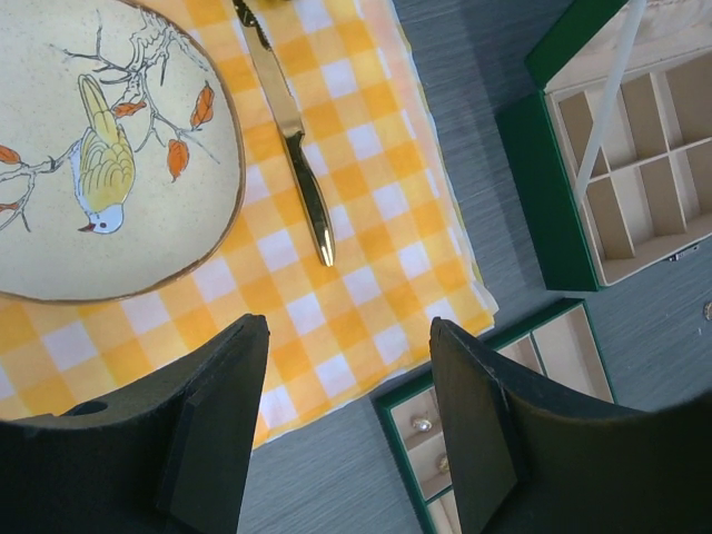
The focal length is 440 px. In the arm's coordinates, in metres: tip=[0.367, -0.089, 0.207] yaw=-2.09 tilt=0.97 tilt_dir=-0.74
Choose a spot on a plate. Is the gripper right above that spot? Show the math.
Plate: pixel (122, 161)
Going straight down, the gripper lands at: (275, 307)
Gap right in the picture: about -0.103 m
Gap up in the picture: about 0.097 m
Picture right, in the arm's axes = (cos(yaw), sin(yaw)) = (cos(-2.09), sin(-2.09)) = (-0.496, -0.868)
Picture up, in the arm's axes = (-sin(yaw), cos(yaw)) = (0.868, -0.496)
Move = gap right * picture right + gap up * picture up = -0.103 * (-0.496, -0.868) + 0.097 * (0.868, -0.496) = (0.135, 0.041) m
Goal = tip + move = (0.367, -0.089) + (0.135, 0.041) = (0.502, -0.048) m
Length of the move = sqrt(0.135^2 + 0.041^2) = 0.141 m
Lined up (within 0.02 m)? 0.141 >= 0.02, so no
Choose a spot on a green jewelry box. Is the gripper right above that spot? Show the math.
Green jewelry box: pixel (646, 210)
Going straight down, the gripper lands at: (275, 307)
Gap right in the picture: about 0.380 m
Gap up in the picture: about 0.094 m
Picture right, in the arm's axes = (cos(yaw), sin(yaw)) = (cos(-2.09), sin(-2.09)) = (-0.496, -0.868)
Picture up, in the arm's axes = (-sin(yaw), cos(yaw)) = (0.868, -0.496)
Move = gap right * picture right + gap up * picture up = 0.380 * (-0.496, -0.868) + 0.094 * (0.868, -0.496) = (-0.107, -0.376) m
Goal = tip + move = (0.367, -0.089) + (-0.107, -0.376) = (0.260, -0.465) m
Length of the move = sqrt((-0.107)^2 + (-0.376)^2) = 0.391 m
Lined up (within 0.02 m)? 0.391 >= 0.02, so no
